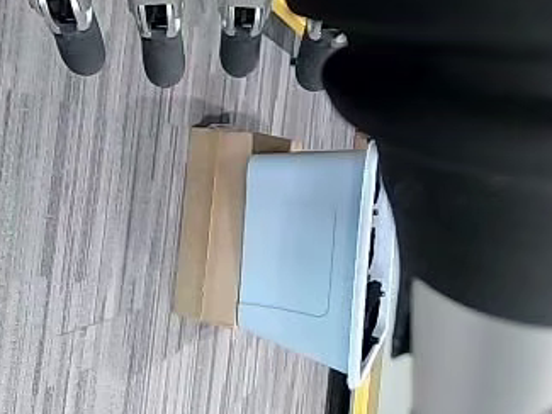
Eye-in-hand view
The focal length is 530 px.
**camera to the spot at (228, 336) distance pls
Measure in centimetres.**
roughly 124.3 centimetres

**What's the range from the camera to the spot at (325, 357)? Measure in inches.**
roughly 35.5 inches

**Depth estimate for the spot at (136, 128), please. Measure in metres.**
roughly 0.812 metres

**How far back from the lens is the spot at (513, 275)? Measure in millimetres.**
roughly 68 millimetres

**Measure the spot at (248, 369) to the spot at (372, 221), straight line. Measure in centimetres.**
roughly 69.4 centimetres

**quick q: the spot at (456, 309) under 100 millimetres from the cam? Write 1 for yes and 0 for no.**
1

